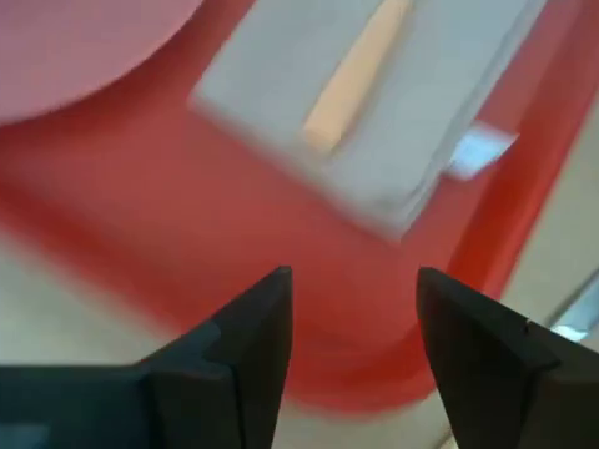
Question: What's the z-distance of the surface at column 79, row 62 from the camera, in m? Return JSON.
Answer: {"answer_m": 0.188}

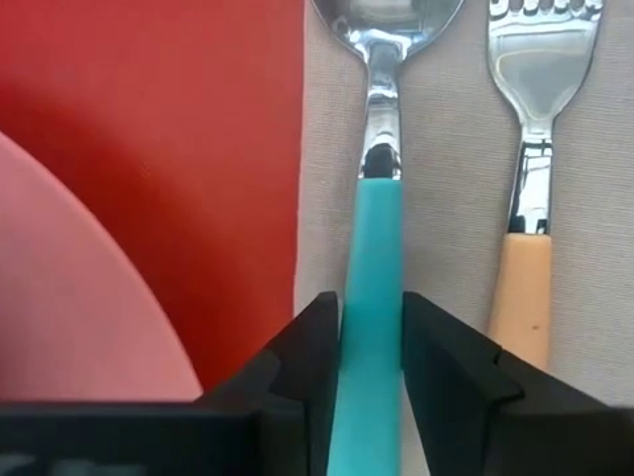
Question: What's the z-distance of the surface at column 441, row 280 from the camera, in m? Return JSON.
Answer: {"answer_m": 0.103}

